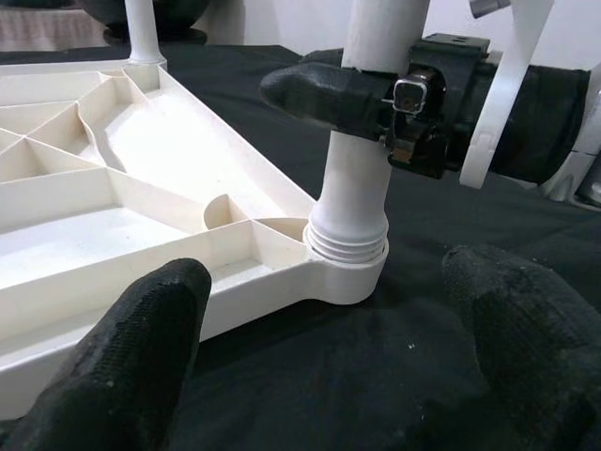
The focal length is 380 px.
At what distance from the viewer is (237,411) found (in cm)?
19.5

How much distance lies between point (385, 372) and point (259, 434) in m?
0.08

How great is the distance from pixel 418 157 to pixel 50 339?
20.7 centimetres

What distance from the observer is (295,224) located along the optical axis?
10.26 inches

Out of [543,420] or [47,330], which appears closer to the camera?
[543,420]

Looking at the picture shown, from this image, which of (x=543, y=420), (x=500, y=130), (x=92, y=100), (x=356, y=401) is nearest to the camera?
(x=543, y=420)

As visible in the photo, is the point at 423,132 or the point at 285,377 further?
the point at 285,377

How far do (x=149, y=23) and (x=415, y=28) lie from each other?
1.620 feet

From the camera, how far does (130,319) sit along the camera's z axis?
0.222ft

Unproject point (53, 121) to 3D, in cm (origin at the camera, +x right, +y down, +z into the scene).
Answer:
(-23.4, -9.4, 34.6)

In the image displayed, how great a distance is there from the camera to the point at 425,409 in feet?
0.66

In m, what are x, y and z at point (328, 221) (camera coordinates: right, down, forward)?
(0.012, -0.002, 0.223)

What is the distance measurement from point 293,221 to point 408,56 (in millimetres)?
129

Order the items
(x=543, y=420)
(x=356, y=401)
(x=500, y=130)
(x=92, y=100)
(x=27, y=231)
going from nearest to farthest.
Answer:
1. (x=543, y=420)
2. (x=500, y=130)
3. (x=356, y=401)
4. (x=27, y=231)
5. (x=92, y=100)

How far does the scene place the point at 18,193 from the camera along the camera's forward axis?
0.887 feet

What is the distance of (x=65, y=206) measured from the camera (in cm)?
28.4

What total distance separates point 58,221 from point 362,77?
0.25 meters

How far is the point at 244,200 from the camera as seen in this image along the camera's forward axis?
0.31 m

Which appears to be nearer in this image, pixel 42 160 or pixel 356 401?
pixel 356 401

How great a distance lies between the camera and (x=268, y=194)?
1.025ft

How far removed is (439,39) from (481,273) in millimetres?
120

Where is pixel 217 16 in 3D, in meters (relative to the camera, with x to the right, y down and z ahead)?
(-0.262, -0.598, 1.088)

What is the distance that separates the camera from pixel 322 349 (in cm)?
22.8
